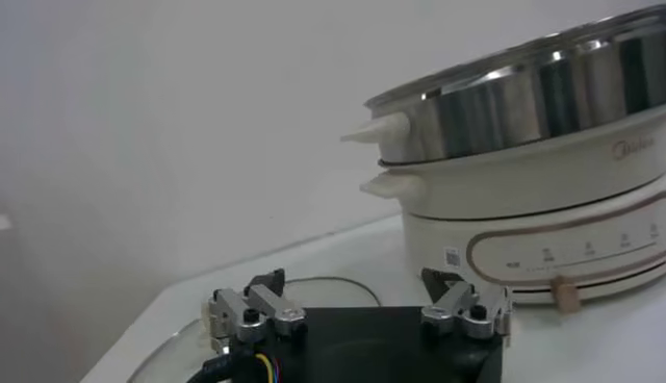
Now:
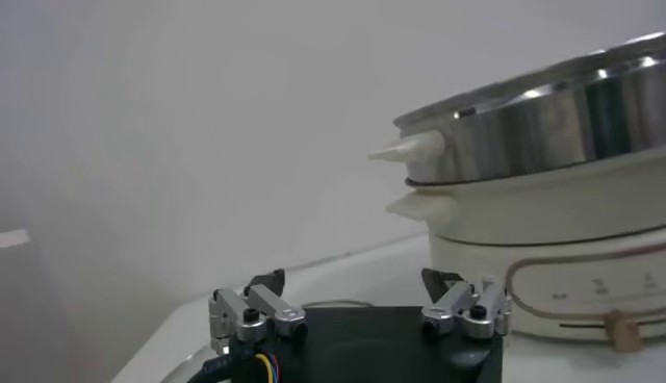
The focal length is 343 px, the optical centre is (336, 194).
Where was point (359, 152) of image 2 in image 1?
[339, 132]
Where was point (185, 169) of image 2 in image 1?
[165, 149]
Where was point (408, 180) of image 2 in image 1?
[381, 161]
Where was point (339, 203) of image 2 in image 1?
[320, 183]
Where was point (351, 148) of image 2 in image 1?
[331, 128]
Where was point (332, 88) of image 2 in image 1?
[312, 68]
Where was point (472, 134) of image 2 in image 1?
[438, 114]
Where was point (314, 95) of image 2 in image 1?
[294, 74]
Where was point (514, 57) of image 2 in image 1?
[492, 38]
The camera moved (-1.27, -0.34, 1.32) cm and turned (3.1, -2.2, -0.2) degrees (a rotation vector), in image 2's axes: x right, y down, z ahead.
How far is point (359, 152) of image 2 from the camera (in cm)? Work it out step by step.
In image 1: (339, 132)
Lens distortion: small
With the camera's turn undone = (339, 132) rotated by (-3.1, 2.2, 0.2) degrees = (352, 151)
Disparity in x = 352 − 359 = -7 px, too small to triangulate
Estimated depth ≈ 67.6 cm
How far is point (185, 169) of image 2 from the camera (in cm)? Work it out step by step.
In image 1: (165, 149)
Lens distortion: small
With the camera's turn undone = (165, 149) rotated by (-3.1, 2.2, 0.2) degrees = (182, 168)
Disparity in x = 182 − 185 = -3 px, too small to triangulate
Estimated depth ≈ 64.6 cm
